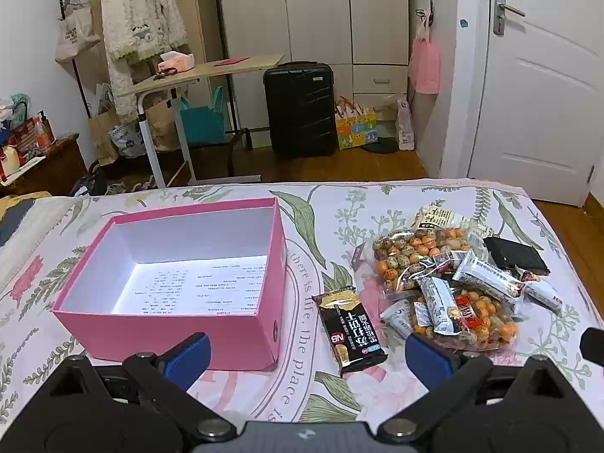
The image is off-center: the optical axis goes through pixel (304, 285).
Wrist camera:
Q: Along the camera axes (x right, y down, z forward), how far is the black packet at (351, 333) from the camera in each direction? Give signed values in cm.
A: (5.7, 8.6, 36.9)
